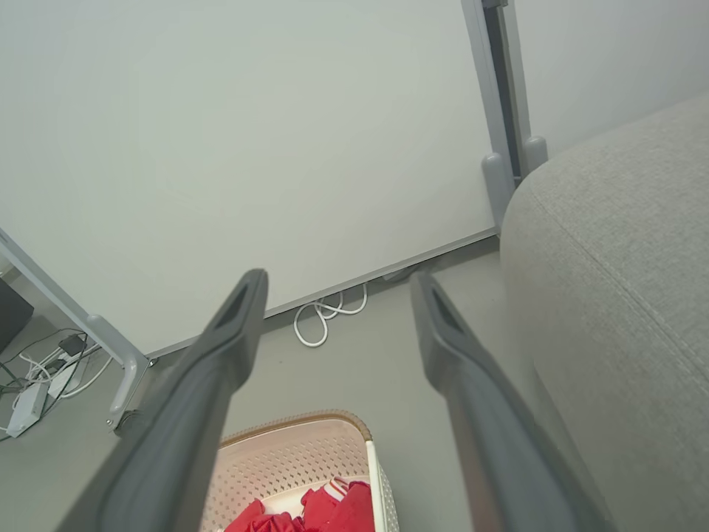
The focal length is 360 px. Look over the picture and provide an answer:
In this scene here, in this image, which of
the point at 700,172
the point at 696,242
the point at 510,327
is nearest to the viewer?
the point at 696,242

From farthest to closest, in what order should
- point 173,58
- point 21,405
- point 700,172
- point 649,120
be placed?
1. point 21,405
2. point 173,58
3. point 649,120
4. point 700,172

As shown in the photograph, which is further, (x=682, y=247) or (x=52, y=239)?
(x=52, y=239)

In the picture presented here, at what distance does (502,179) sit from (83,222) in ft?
2.741

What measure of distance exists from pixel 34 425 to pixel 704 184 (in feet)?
4.971

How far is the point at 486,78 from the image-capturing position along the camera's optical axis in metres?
0.607

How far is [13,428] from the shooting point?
99.5cm

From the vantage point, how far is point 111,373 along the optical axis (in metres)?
1.053

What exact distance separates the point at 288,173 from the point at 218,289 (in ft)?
1.065

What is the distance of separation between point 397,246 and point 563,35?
46.2 cm

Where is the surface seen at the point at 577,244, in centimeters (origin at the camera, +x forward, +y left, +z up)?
(30.5, -18.7, 1.8)

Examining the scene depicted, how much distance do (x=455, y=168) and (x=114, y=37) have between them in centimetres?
60.8

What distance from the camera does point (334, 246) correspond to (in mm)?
769

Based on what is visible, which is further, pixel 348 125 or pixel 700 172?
pixel 348 125

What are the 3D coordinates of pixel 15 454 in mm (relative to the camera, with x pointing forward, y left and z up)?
(923, 940, -525)

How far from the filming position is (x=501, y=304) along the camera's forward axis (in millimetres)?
715

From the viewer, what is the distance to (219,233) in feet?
2.400

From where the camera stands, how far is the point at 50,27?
507mm

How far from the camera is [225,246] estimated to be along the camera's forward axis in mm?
749

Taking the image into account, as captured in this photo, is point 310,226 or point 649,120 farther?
point 310,226

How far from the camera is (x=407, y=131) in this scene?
0.646 meters

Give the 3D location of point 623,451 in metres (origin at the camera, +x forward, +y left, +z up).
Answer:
(0.251, -0.189, -0.130)

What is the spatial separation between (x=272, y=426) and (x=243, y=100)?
20.27 inches
